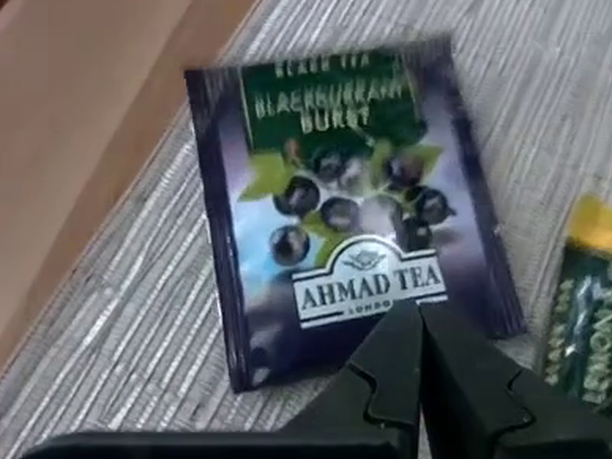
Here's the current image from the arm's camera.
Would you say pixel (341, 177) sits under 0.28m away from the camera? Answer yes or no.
yes
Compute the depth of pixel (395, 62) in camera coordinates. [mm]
about 136mm
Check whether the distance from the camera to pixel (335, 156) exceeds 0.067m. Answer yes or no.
yes
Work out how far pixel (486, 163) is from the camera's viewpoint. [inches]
about 4.9in
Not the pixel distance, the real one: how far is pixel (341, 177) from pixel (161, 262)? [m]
about 0.047m
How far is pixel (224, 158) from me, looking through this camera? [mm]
about 132mm
